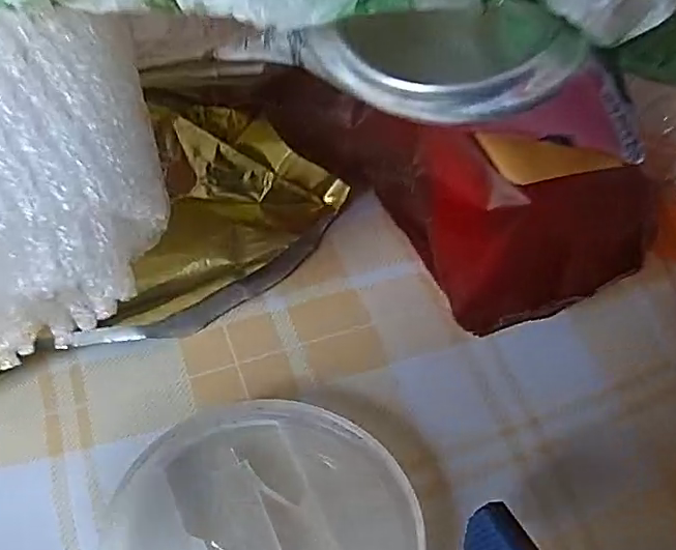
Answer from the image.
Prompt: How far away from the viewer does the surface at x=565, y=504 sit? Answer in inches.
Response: 6.0 in

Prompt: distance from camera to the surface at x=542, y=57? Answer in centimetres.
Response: 12.4 cm

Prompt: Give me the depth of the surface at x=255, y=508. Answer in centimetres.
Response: 14.7 cm

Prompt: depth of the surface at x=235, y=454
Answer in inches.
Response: 6.1 in

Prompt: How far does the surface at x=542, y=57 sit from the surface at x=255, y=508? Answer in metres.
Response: 0.122 m

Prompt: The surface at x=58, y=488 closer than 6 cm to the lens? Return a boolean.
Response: false

